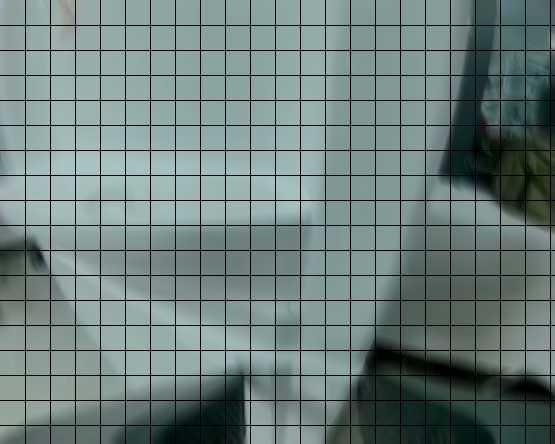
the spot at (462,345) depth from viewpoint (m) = 0.34
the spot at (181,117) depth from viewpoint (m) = 0.11
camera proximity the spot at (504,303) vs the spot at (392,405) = spot at (392,405)
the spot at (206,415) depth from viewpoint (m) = 0.07
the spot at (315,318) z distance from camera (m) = 0.08
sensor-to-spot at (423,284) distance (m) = 0.34
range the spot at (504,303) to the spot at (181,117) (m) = 0.50
